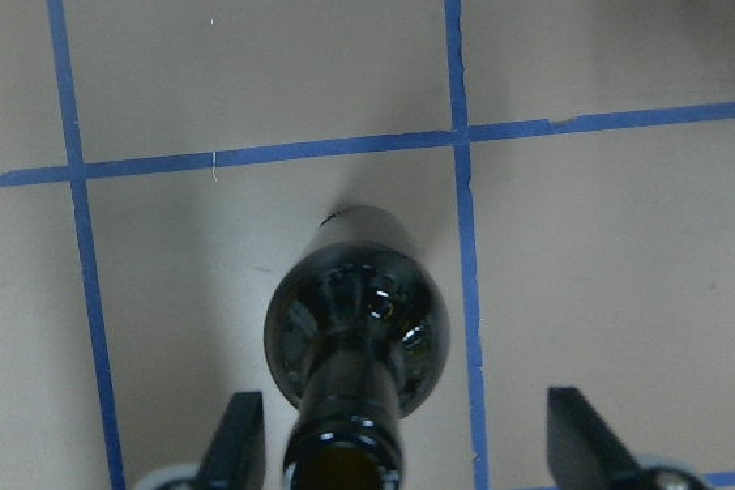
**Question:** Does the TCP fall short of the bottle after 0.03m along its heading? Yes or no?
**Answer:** yes

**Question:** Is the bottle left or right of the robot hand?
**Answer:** left

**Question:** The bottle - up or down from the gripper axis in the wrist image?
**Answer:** up

